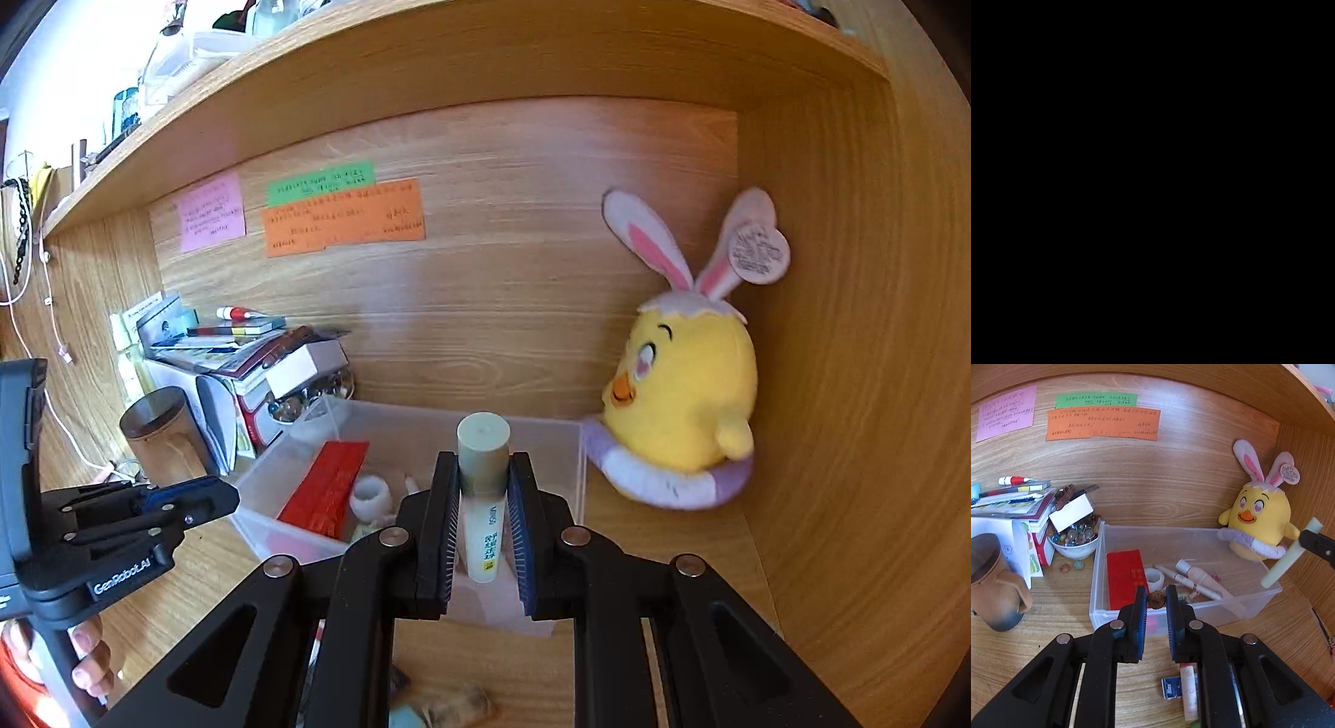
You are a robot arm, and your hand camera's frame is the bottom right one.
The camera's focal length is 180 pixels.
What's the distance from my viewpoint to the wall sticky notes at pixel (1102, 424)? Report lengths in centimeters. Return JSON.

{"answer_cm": 25}

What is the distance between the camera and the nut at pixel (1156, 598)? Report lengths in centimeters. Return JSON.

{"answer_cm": 12}

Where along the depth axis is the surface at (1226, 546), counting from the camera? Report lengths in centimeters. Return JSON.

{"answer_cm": 34}

